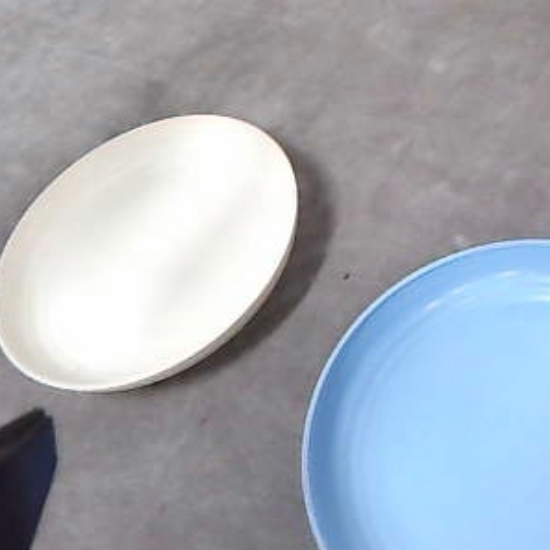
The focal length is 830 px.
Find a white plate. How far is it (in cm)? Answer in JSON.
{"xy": [150, 250], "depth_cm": 52.4}
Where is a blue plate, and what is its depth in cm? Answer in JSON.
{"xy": [497, 519], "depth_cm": 36.3}
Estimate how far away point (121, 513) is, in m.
0.427
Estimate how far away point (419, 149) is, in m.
0.510
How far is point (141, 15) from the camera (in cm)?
69.1
